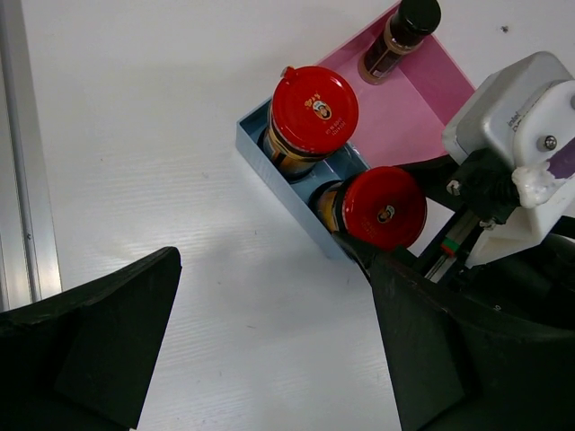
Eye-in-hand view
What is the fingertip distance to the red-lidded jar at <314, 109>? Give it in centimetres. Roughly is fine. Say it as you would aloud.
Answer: fourteen centimetres
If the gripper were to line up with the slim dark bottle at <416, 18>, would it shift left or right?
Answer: right
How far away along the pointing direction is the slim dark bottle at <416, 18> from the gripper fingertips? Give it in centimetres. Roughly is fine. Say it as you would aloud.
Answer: twenty-six centimetres
